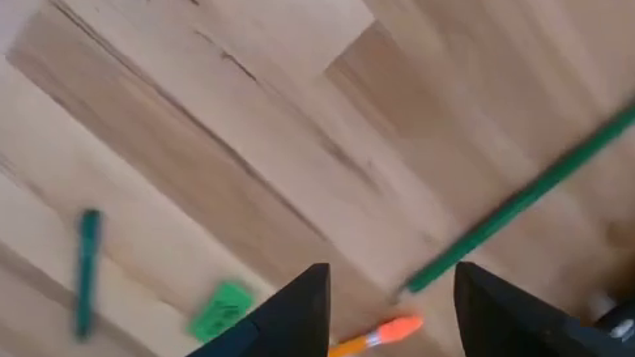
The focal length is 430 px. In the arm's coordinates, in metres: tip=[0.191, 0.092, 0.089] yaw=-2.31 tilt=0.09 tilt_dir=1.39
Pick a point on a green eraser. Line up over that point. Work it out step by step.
Green eraser: pixel (224, 311)
Spot straight below the gripper: (397, 161)
Error right in the picture ≈ -0.095 m
Error up in the picture ≈ -0.090 m
Picture right, in the arm's axes = (cos(yaw), sin(yaw)) = (cos(-2.31), sin(-2.31)) = (-0.674, -0.739)
Picture up, in the arm's axes = (-sin(yaw), cos(yaw)) = (0.739, -0.674)
Move = error right × picture right + error up × picture up = -0.095 × (-0.674, -0.739) + (-0.090) × (0.739, -0.674) = (-0.002, 0.131) m
Target = tip + move = (0.191, 0.092) + (-0.002, 0.131) = (0.189, 0.223) m
Distance to move = √((-0.002)² + 0.131²) = 0.131 m
Already lined up (within 0.02 m)? 0.131 ≥ 0.02, so no
